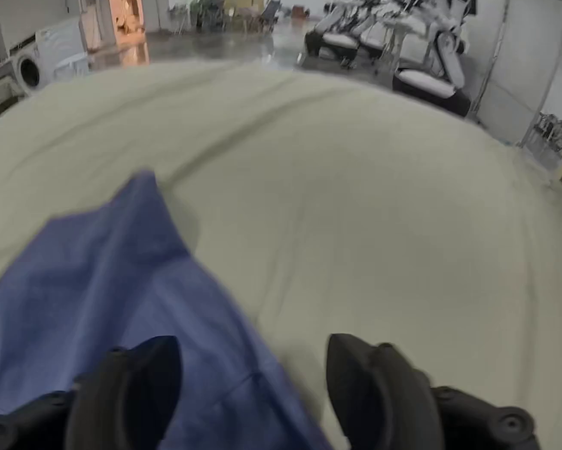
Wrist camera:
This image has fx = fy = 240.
measured depth of pixel [361, 59] - 132.7 in
pixel [174, 265]-to-pixel [72, 83] depth gap - 14.1 in
camera-to-pixel [132, 201] distance - 6.1 in
lens-to-pixel [275, 347] distance - 4.7 in
depth reading for pixel [376, 48] - 132.7 in
pixel [395, 175] depth from viewpoint - 9.8 in
